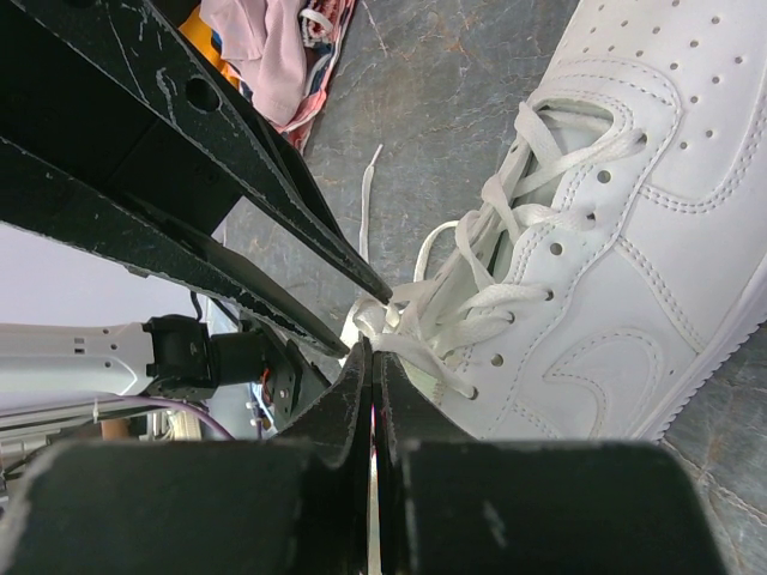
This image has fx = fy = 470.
Is the pink garment located at column 259, row 30 supposed to come closer to the camera or go farther from the camera to get to the shoe located at column 603, row 282?
Answer: closer
Is the shoe located at column 603, row 282 to the left or right of the pink garment located at column 259, row 30 in the image?
Answer: right
Which vertical direction in the image is the shoe located at column 603, row 282 from the pink garment located at column 259, row 30? Answer up or down.
Answer: down
